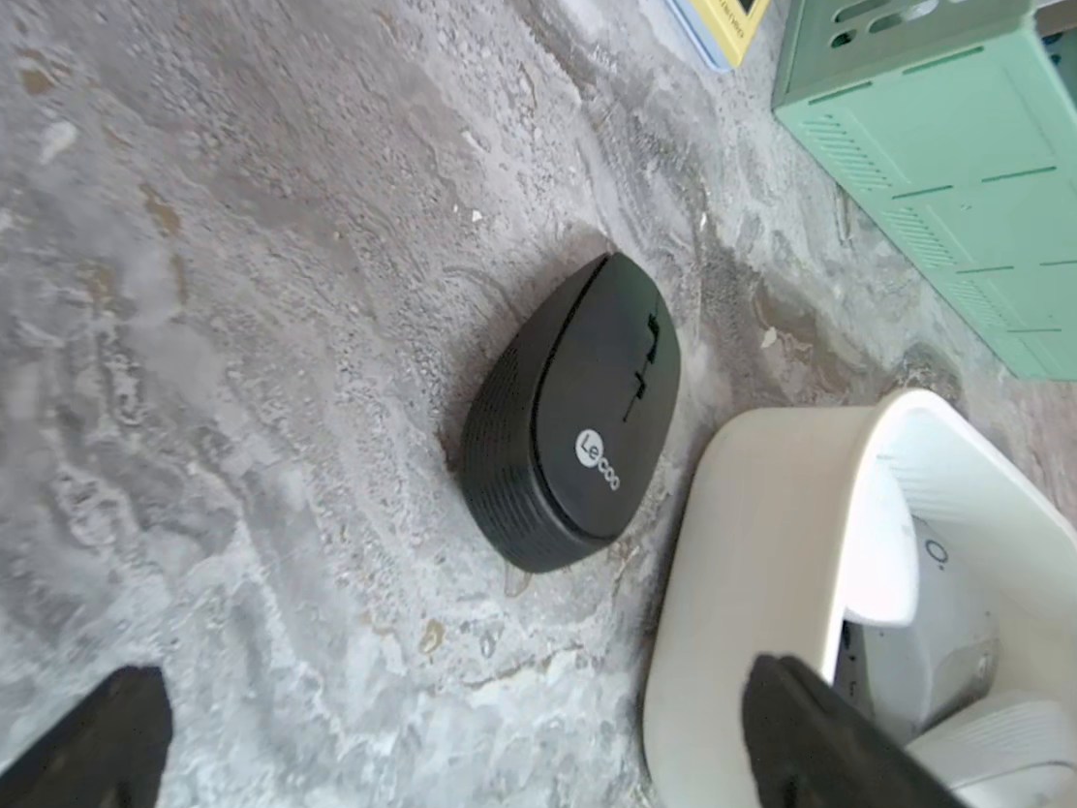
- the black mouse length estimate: 93 mm
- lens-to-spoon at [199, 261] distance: Spoon not found
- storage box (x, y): [732, 526]
